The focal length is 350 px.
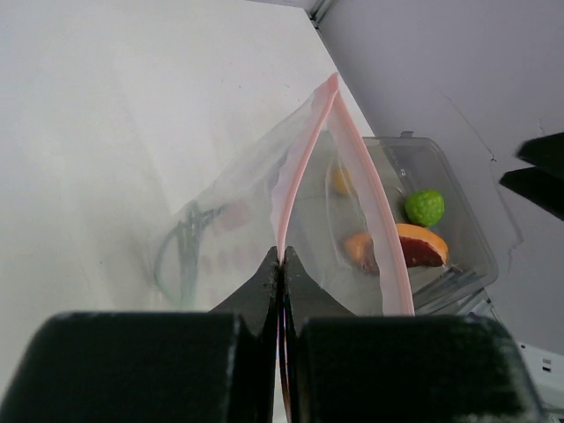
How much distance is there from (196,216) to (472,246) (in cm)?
54.9

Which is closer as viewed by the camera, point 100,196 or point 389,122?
point 100,196

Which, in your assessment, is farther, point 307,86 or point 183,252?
point 307,86

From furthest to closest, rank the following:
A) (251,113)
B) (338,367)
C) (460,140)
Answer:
(460,140), (251,113), (338,367)

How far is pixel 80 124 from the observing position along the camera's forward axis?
0.456m

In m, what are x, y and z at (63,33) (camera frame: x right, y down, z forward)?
(-0.320, -0.255, 0.497)

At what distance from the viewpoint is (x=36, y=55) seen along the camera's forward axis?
0.465 metres

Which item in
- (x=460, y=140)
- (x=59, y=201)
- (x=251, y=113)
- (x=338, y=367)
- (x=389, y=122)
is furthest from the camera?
(x=389, y=122)

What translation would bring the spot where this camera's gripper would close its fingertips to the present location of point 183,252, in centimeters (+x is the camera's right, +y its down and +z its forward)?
(-13.0, 4.0, 30.7)

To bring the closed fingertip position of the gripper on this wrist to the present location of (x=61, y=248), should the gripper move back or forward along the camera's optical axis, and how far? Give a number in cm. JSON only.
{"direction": "forward", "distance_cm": 23.7}

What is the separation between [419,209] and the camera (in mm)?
675

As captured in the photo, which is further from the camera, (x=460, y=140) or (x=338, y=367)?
(x=460, y=140)

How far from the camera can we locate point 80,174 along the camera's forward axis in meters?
0.431

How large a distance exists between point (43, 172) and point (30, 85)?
0.128 meters

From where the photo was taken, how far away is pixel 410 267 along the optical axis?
662 millimetres

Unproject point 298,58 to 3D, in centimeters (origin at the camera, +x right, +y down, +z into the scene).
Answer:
(3.5, -33.3, 75.8)

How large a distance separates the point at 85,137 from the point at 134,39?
0.693 ft

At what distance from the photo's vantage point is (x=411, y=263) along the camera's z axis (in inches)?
25.96

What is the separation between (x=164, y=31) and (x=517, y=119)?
0.656m

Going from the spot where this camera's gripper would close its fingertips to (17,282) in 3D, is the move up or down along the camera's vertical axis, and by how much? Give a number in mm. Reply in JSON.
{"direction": "down", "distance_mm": 60}

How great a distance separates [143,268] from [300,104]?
1.481 ft

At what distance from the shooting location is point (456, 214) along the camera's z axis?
2.277ft

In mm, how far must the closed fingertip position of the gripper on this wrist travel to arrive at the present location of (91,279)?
331

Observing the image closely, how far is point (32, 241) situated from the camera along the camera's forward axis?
375mm

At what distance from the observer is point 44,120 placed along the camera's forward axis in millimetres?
434

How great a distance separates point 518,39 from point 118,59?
0.672 metres

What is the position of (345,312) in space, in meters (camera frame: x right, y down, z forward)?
(0.015, 0.024, 0.079)
